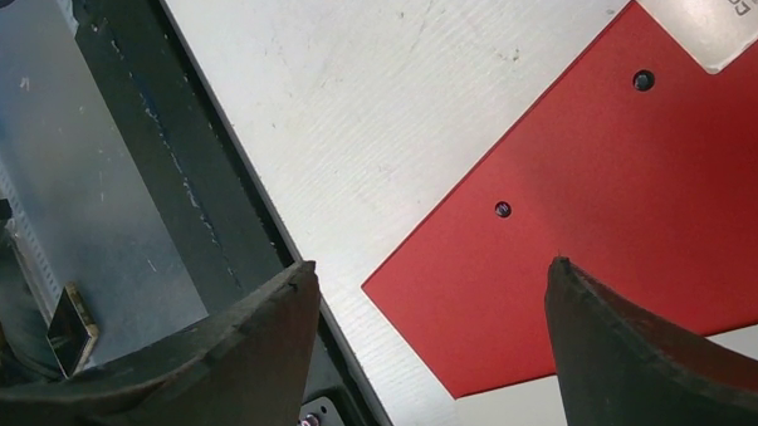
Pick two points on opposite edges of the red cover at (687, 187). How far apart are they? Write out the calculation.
Real span ≈ 13.0 cm
Opposite edges: (644, 12), (724, 331)
Span in pixels = sqrt((724 - 644)^2 + (331 - 12)^2) = 329 px
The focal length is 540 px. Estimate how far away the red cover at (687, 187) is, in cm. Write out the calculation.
Depth = focal length * real span / span in pixels = 540 * 13.0 / 329 = 21.3 cm
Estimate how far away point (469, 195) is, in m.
0.27
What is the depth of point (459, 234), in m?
0.28
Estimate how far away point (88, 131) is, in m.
0.55
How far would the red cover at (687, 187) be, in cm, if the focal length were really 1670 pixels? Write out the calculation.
Depth = focal length * real span / span in pixels = 1670 * 13.0 / 329 = 66.0 cm
